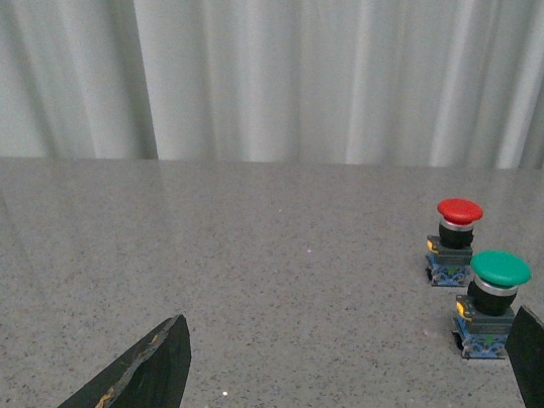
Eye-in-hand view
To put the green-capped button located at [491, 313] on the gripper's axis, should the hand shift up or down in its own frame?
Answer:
down
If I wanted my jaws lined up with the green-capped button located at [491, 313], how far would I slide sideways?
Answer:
right by 12.0 centimetres
